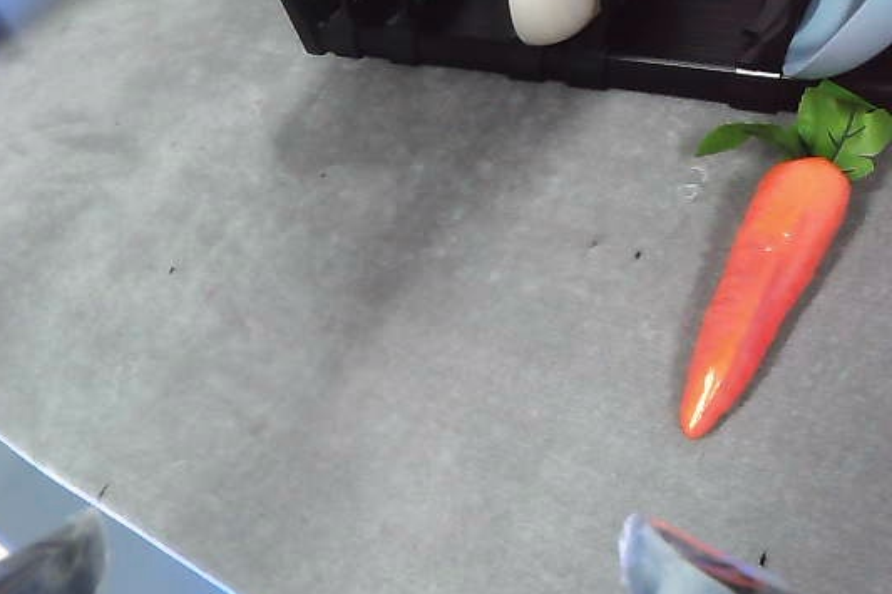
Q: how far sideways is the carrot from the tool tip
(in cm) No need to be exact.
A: 19 cm right
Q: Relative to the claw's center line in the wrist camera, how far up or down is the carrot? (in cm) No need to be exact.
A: 2 cm up
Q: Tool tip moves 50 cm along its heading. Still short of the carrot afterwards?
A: no
